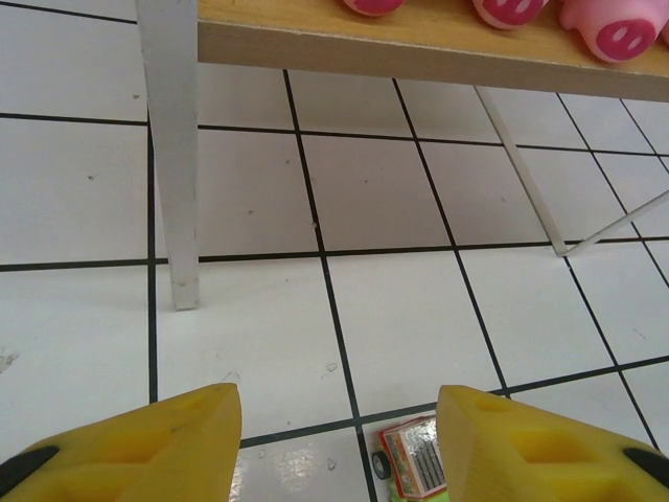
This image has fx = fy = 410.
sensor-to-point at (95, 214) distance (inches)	9.1
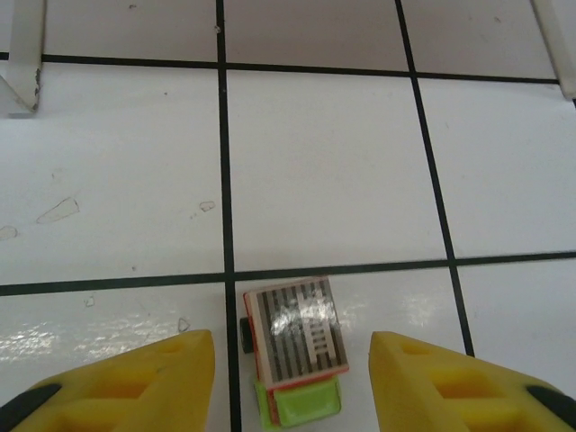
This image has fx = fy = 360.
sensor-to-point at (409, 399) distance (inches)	2.5
